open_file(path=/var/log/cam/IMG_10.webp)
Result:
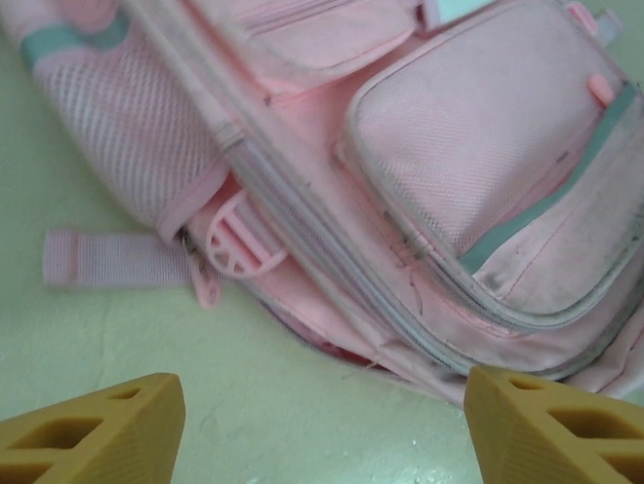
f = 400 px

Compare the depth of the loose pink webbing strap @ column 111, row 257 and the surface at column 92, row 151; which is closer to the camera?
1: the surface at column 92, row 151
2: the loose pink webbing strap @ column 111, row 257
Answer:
1
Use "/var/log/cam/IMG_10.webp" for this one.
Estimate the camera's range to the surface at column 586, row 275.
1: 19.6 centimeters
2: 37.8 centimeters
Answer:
1
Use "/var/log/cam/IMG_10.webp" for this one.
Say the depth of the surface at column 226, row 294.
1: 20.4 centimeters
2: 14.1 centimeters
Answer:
1
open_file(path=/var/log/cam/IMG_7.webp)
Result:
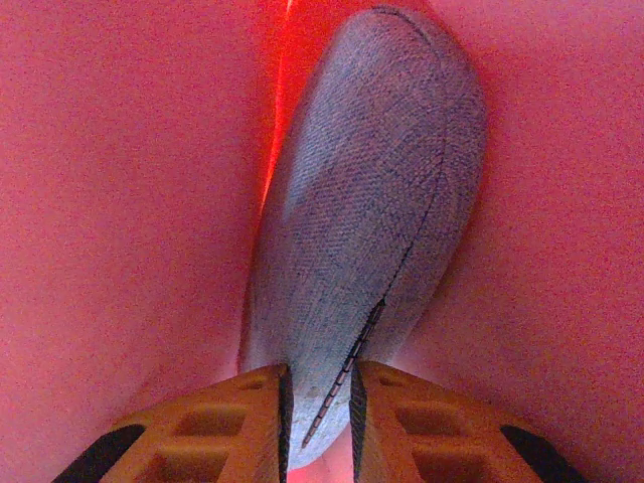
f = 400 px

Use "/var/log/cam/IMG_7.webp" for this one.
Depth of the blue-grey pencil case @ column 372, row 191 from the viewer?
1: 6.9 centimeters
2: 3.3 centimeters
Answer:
1
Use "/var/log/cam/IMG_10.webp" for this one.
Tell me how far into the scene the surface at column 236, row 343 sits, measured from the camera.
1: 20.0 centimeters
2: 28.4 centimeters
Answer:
1
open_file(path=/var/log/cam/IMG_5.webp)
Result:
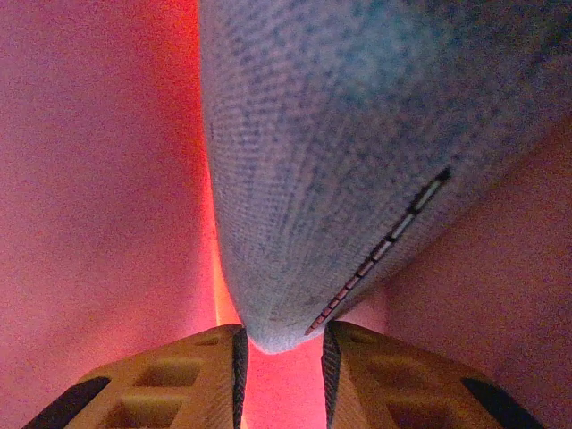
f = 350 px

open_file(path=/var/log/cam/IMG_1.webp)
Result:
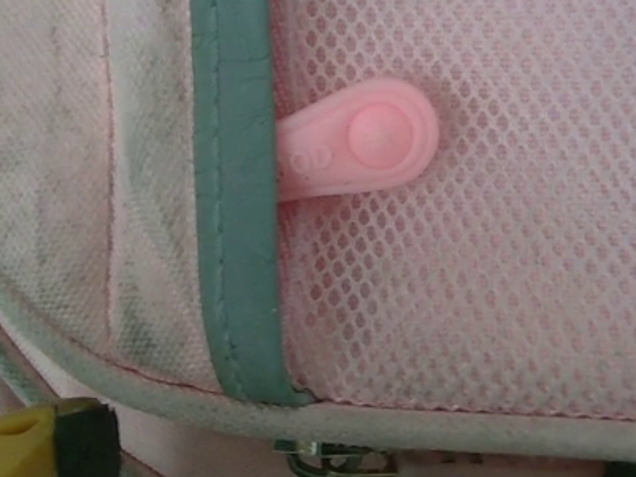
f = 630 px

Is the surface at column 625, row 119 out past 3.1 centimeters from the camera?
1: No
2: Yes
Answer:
2
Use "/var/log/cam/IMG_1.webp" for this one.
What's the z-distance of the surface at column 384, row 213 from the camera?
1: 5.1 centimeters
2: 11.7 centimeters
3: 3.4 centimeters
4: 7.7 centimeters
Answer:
4
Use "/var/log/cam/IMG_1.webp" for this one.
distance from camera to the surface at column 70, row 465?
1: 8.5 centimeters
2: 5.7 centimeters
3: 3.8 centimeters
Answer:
1
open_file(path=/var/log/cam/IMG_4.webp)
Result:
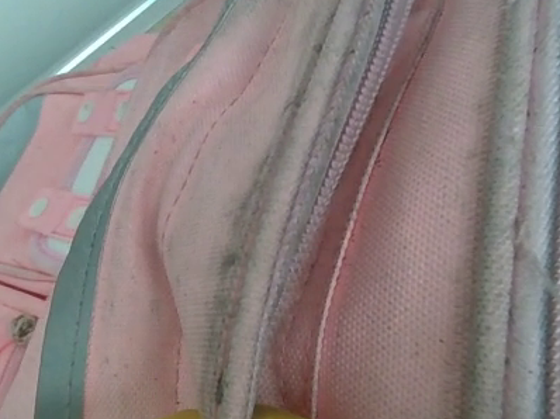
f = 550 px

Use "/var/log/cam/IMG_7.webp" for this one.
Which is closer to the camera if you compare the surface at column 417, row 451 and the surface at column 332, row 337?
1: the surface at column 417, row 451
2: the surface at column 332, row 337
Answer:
1
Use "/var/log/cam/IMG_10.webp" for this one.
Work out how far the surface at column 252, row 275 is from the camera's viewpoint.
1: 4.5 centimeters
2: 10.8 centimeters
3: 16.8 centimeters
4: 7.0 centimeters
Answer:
3
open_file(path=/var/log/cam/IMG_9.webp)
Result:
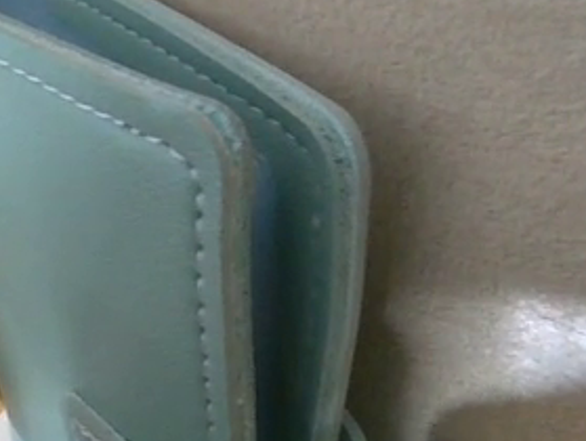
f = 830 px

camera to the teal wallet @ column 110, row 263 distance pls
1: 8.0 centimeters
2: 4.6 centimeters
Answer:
1
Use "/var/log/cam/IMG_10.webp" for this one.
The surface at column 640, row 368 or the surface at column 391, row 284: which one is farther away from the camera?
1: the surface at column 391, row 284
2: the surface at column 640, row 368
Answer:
2
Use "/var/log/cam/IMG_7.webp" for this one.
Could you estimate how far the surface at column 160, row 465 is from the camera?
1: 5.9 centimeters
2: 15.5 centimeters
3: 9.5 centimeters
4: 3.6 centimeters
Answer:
1
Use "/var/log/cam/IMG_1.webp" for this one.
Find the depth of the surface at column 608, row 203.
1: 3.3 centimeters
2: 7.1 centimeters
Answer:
2
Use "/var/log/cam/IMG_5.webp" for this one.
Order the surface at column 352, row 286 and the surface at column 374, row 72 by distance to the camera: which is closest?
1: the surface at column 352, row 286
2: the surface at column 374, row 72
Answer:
2
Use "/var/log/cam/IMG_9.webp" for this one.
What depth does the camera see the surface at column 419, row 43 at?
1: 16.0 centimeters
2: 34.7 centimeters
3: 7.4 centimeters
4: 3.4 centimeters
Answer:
3
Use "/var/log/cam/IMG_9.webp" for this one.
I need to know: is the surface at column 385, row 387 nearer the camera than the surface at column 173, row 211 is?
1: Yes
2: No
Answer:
2
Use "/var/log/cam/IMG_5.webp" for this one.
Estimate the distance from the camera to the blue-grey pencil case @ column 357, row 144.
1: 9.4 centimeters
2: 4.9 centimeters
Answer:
2
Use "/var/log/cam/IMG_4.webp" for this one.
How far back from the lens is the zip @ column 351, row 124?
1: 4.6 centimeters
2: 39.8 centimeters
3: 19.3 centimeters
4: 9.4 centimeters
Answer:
4
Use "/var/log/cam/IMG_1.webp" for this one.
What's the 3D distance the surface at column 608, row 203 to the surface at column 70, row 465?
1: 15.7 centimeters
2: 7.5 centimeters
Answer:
2
